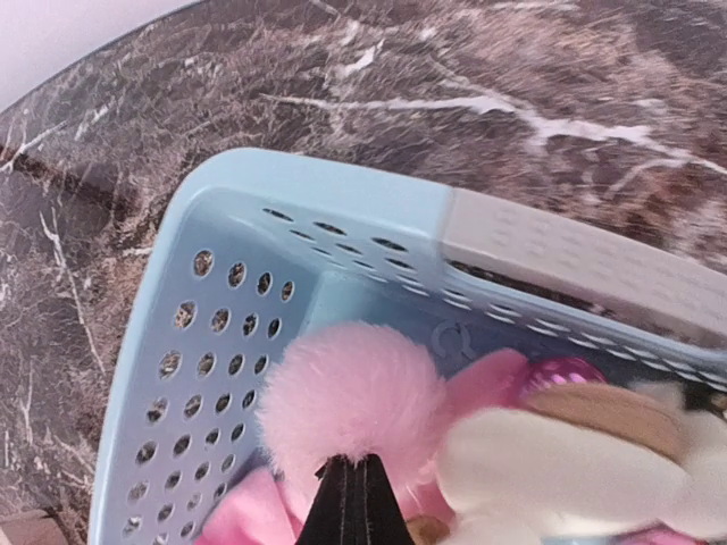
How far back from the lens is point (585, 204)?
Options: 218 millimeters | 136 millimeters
136 millimeters
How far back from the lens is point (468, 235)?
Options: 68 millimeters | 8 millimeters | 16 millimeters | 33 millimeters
68 millimeters
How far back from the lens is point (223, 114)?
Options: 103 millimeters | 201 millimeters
201 millimeters
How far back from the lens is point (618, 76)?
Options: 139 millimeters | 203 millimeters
139 millimeters
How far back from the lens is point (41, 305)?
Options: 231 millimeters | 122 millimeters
231 millimeters
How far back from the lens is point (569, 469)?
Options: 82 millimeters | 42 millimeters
82 millimeters
